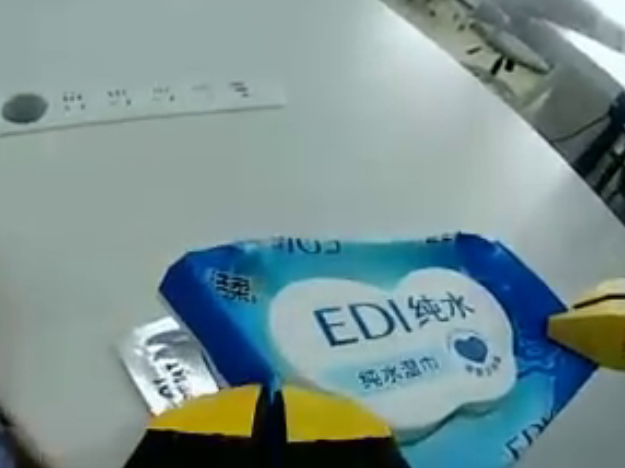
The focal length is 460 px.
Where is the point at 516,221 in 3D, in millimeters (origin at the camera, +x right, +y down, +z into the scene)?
(223, -8, 469)

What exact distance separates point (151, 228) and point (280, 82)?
0.257 meters

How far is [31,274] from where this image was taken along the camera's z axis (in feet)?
0.788

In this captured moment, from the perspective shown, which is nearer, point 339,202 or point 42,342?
point 42,342

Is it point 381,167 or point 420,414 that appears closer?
point 420,414

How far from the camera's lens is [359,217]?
382 mm

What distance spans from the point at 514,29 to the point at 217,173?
2.670 meters

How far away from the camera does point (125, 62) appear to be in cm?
40.9

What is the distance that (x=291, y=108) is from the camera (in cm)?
45.5

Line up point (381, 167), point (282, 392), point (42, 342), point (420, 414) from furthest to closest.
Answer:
point (381, 167), point (42, 342), point (420, 414), point (282, 392)

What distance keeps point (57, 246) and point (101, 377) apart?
9.3 cm

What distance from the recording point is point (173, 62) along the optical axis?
43.7 centimetres

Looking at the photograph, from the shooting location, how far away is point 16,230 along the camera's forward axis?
25.4cm

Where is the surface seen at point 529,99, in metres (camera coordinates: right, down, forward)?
(1.188, -0.683, 2.215)

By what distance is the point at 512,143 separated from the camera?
60.0 centimetres

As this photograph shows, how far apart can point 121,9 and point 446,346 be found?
0.524 meters

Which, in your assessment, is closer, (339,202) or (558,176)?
(339,202)

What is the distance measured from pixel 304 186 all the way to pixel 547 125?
2239mm

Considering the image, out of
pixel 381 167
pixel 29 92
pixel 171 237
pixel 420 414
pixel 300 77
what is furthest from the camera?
pixel 300 77

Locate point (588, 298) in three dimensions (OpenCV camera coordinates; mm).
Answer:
(125, 33, 181)

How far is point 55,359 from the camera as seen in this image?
0.217 metres

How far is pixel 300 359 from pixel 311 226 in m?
0.224

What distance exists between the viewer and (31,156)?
0.294 m
